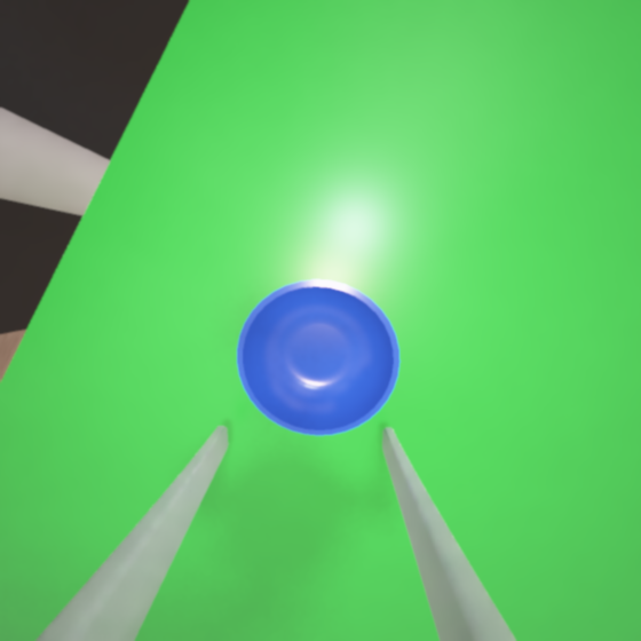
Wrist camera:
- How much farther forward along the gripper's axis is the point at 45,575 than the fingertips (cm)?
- Approximately 2 cm.
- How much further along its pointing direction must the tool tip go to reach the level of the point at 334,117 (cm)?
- 1 cm more.
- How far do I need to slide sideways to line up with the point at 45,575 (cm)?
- About 20 cm left, I think.
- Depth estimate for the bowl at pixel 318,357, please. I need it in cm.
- It's roughly 15 cm from the lens.
